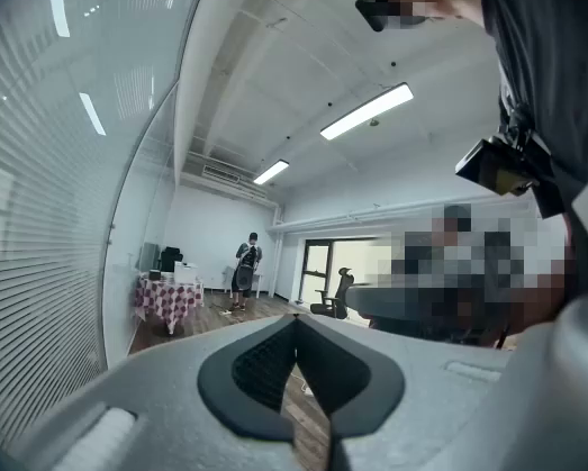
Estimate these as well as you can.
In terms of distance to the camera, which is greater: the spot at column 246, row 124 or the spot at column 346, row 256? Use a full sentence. Between the spot at column 246, row 124 and the spot at column 346, row 256, the object deeper in the scene is the spot at column 346, row 256.
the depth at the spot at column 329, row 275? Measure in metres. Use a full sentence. Measured from the camera, the spot at column 329, row 275 is 4.00 metres away.
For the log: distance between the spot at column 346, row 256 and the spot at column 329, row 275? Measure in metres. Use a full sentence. The 3D distance between the spot at column 346, row 256 and the spot at column 329, row 275 comes to 0.65 metres.
